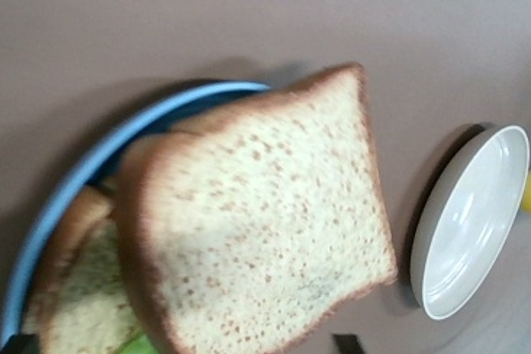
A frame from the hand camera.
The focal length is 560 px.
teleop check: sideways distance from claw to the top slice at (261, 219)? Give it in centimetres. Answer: Right: 2.6 cm
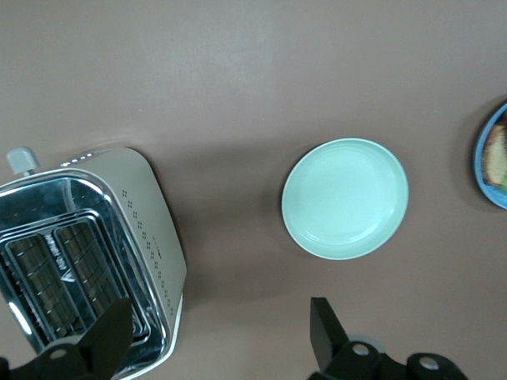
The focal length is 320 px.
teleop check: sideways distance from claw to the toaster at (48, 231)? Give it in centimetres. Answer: Left: 18.4 cm
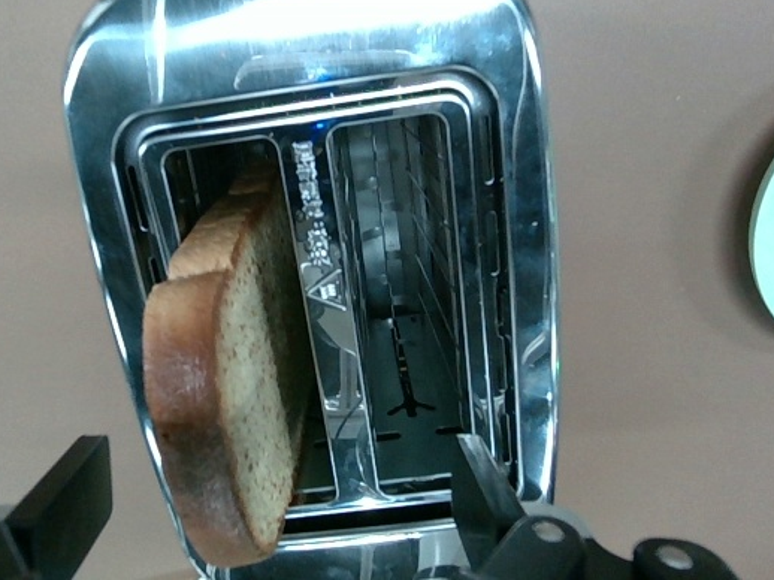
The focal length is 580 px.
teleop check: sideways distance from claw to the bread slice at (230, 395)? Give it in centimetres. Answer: Left: 1.4 cm
